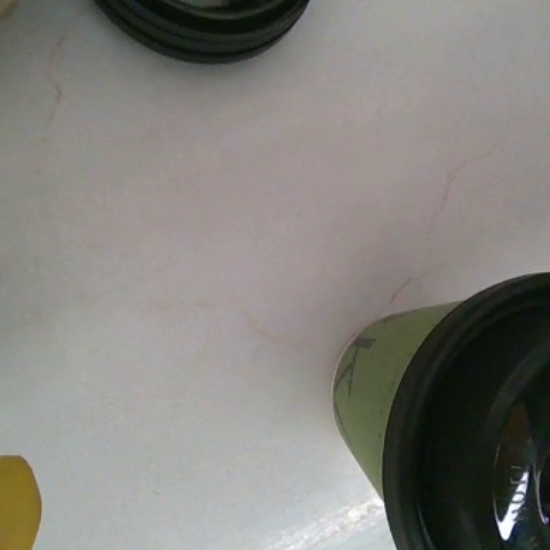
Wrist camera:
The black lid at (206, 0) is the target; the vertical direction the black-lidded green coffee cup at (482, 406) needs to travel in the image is up.
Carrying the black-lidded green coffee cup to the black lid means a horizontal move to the left in the frame.
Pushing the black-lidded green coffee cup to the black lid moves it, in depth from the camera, farther
